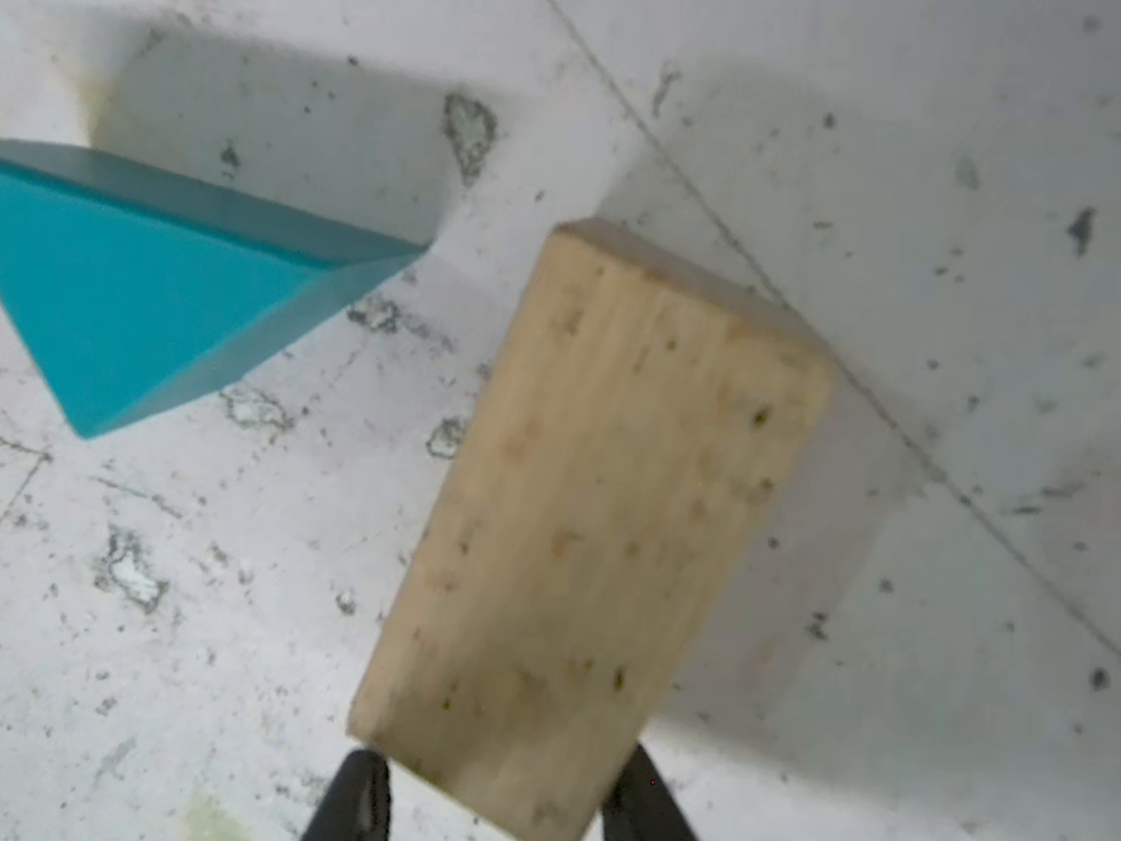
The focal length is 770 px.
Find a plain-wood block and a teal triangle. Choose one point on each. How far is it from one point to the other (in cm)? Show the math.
Plain-wood block: pixel (660, 387), depth ≈ 7.3 cm
Teal triangle: pixel (156, 277), depth ≈ 8.5 cm
Gap in the image plane ≈ 5.4 cm
Depth gap = 8.5 - 7.3 = 1.2 cm
Distance = sqrt(gap in the image plane^2 + depth gap^2) = sqrt(5.4^2 + 1.2^2) = 5.5 cm
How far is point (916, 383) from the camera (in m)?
0.094
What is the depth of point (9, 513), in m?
0.135
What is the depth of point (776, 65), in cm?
9.3
